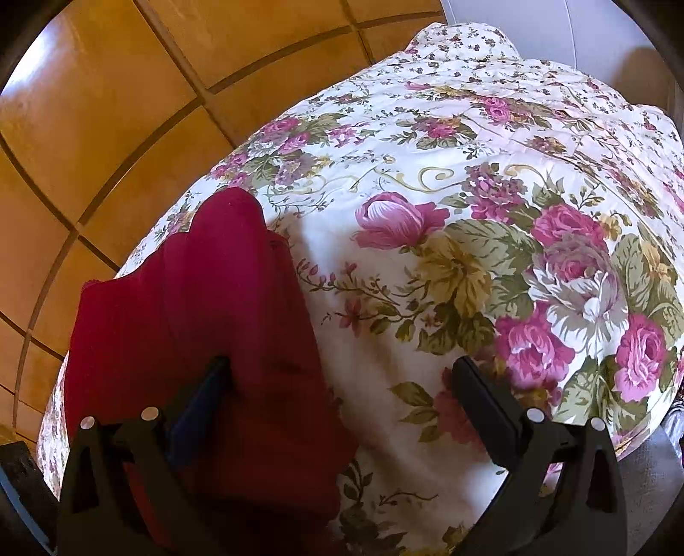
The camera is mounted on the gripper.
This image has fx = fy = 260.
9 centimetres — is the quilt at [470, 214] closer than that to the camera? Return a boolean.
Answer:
false
